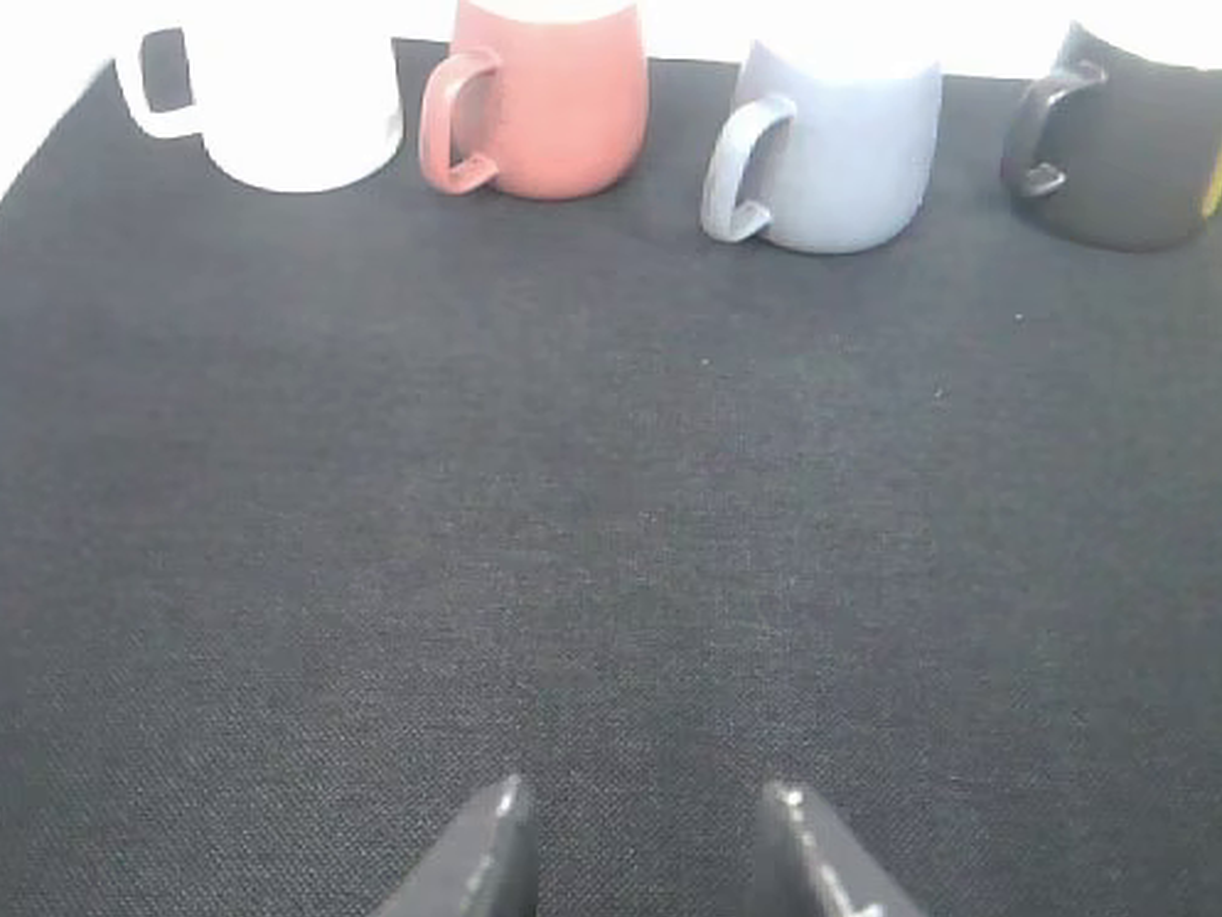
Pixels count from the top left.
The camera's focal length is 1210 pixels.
Tell me the width of the gray cup in the real world. [cm]
Answer: roughly 8.9cm
Guess how far the reddish-brown mug seen at column 537, row 92 is from the lens. [cm]
Answer: roughly 51.6cm
distance from the reddish-brown mug seen at column 537, row 92 to the black mug seen at column 1122, row 141 in cm?
Answer: roughly 24.8cm
From the white mug seen at column 291, row 111, how far is the gray cup seen at column 822, row 161 in cm?
Answer: roughly 23.0cm
